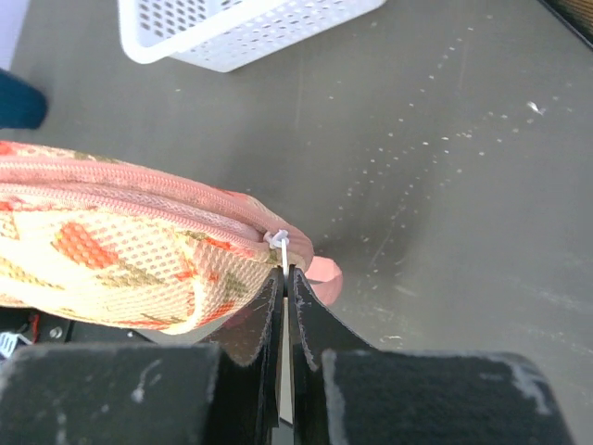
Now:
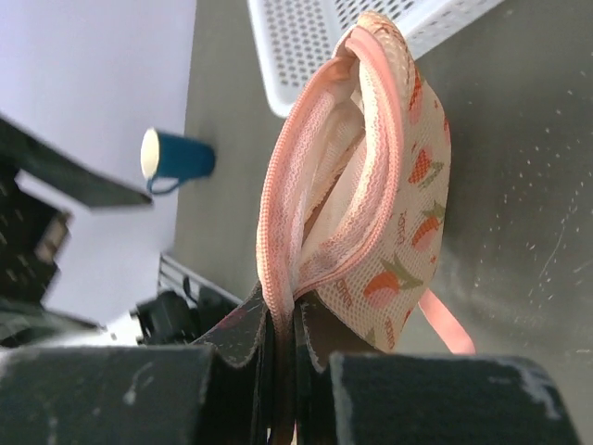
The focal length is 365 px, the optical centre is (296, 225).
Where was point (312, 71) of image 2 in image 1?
[181, 28]
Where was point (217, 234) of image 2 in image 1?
hidden
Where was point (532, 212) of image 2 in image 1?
[370, 207]
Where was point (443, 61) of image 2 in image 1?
[313, 54]
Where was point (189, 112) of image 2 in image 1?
[20, 47]
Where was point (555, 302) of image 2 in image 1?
[378, 292]
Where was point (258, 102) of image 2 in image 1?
[114, 54]
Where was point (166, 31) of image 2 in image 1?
out of view
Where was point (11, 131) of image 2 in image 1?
moved
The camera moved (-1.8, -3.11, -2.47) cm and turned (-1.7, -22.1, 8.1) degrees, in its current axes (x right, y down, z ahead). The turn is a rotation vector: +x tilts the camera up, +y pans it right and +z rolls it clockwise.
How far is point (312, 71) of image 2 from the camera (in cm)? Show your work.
Same point in image 1: (181, 28)
Lens distortion: small
Without the rotation = (181, 28) rotated by (1.7, 22.1, -8.1) degrees = (298, 33)
Shift in y = 33 − 71 = -38 px
Pixels from centre = 33 − 225 = -192 px
Depth = (focal length × move down − pixels from centre × move ahead) ÷ shift = (365 × (-3.11) − (-192) × (-2.47)) ÷ (-38) = (-1135.15 − 474.24) ÷ (-38) = -1609.39 ÷ (-38) = 42.4 cm
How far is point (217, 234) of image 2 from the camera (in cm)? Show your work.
Same point in image 1: hidden, so can't triangulate
Depth ≈ 66.6 cm
